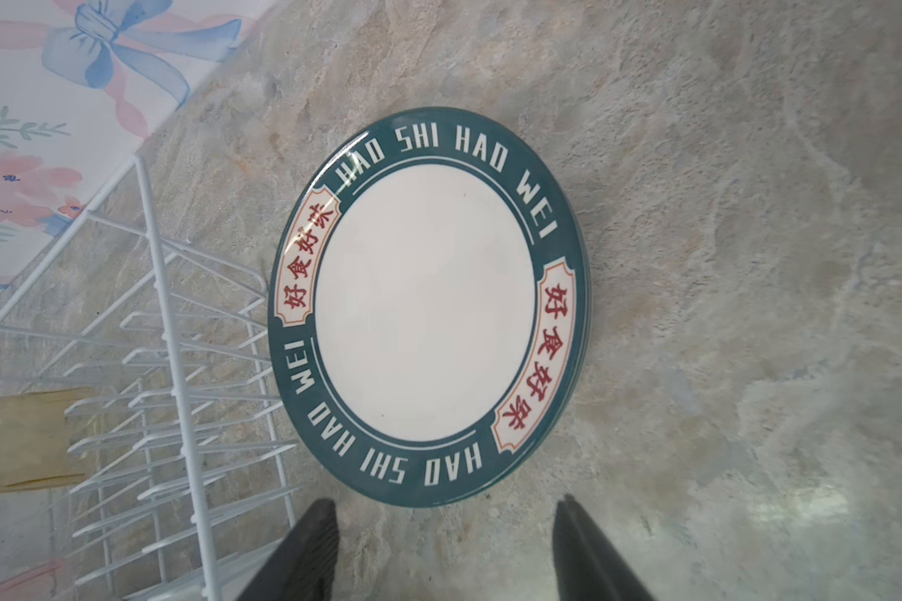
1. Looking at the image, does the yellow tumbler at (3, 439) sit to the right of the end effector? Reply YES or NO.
NO.
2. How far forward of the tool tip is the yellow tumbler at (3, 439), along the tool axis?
18.2 centimeters.
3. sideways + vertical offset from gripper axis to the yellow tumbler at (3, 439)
34.7 centimeters left / 15.9 centimeters down.
